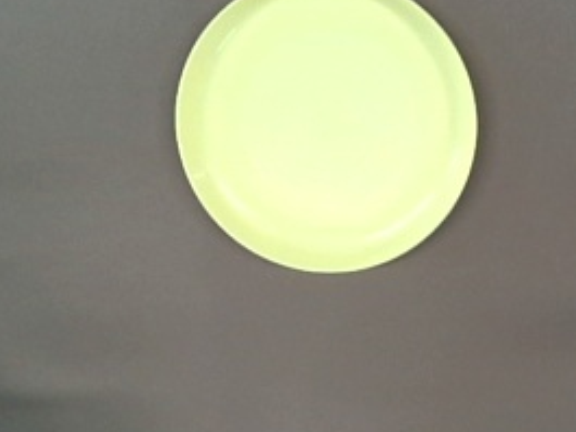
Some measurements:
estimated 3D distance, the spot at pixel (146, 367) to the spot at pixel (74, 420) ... 2.9 in
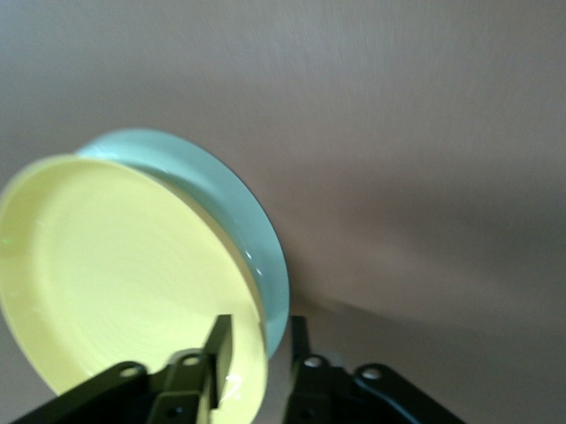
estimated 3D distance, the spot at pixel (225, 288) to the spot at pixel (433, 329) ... 4.4 in
